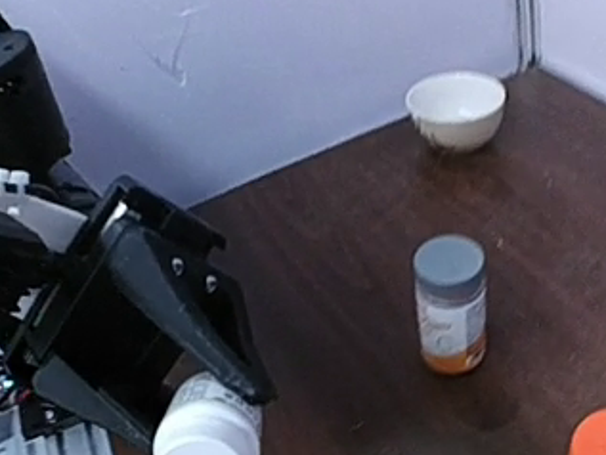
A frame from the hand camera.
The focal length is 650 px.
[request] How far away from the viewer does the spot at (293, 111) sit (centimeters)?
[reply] It's roughly 84.9 cm from the lens.
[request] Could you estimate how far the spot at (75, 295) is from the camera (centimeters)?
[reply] Roughly 24.1 cm.
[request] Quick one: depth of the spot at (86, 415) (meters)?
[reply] Looks like 0.226 m.
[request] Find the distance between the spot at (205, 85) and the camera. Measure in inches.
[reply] The camera is 30.7 in from the spot at (205, 85).
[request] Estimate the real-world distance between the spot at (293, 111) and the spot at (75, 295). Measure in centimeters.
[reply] Estimated: 63.7 cm.
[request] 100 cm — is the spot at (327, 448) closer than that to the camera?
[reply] yes
